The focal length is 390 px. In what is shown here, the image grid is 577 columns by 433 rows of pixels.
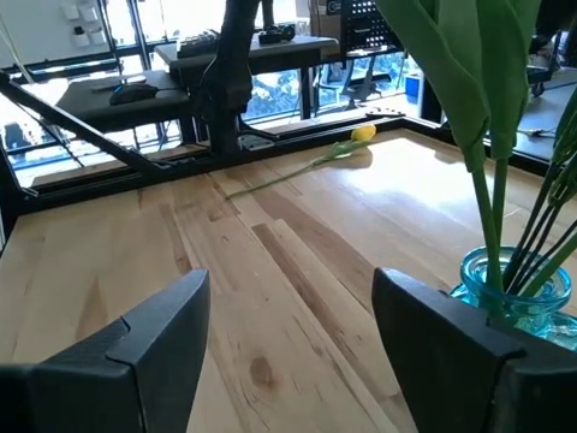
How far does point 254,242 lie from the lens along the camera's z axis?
0.476 meters

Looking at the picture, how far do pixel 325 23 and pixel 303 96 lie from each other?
2.125 ft

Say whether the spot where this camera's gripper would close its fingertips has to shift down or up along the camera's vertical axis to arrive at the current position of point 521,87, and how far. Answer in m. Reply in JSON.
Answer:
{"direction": "up", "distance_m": 0.064}

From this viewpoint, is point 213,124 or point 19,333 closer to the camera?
point 19,333

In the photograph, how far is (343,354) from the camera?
31.9 cm

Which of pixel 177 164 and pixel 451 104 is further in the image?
pixel 177 164

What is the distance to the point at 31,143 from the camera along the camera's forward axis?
3055mm

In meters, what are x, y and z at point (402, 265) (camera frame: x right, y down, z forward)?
(0.117, 0.051, 0.418)

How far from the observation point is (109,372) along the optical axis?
53 mm

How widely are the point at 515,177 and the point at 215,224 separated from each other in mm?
433

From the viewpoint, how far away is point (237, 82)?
0.627m

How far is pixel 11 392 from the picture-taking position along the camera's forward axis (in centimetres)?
3.4

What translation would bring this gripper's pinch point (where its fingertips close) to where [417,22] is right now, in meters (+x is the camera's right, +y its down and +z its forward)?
(0.038, -0.080, 0.016)

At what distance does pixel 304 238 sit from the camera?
0.475 metres

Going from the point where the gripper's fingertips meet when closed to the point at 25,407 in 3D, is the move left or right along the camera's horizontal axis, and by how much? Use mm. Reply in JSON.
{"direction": "left", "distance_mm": 27}

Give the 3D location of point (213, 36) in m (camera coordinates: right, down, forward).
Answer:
(-0.210, -0.499, 1.073)

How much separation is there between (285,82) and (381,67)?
960 mm

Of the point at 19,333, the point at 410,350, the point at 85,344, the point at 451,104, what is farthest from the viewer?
the point at 19,333

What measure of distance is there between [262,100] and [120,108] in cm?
246.6

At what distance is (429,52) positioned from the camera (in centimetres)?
13.0

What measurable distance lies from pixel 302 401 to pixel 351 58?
100.39 inches

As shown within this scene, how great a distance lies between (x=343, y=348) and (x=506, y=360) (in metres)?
0.277

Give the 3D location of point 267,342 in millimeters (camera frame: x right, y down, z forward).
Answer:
(-19, 107, 334)

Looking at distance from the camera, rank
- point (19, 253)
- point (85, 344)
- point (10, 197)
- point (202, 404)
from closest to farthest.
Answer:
point (85, 344)
point (202, 404)
point (19, 253)
point (10, 197)

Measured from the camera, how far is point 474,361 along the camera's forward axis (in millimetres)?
66

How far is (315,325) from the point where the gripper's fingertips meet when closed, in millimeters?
252

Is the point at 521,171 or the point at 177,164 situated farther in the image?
the point at 177,164
